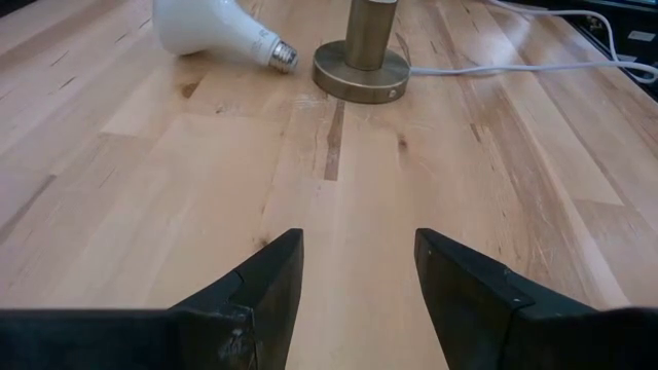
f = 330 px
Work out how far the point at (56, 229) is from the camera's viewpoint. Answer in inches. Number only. 7.1
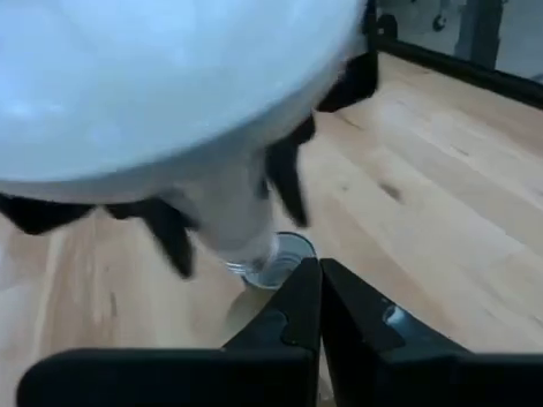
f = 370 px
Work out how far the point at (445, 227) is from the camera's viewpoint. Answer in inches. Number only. 11.6
